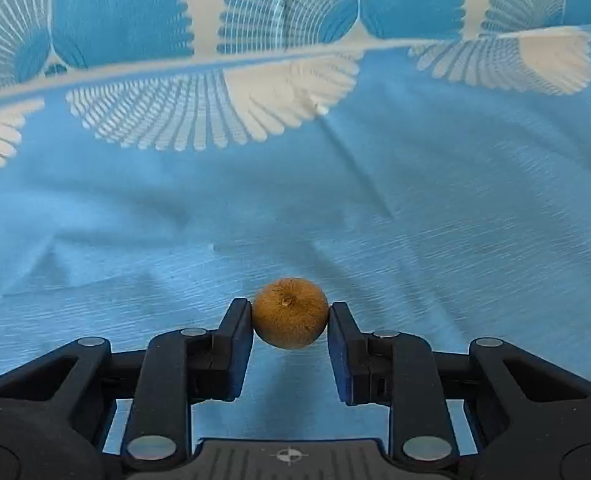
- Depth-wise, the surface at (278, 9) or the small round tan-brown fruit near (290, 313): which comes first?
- The small round tan-brown fruit near (290, 313) sits closer.
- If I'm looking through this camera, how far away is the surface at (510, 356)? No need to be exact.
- Estimated at 9 centimetres.
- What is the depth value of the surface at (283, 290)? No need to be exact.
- About 13 centimetres.
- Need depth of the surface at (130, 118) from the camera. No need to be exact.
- It's 35 centimetres away.
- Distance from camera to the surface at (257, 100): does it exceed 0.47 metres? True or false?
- false
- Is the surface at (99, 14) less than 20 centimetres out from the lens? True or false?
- false
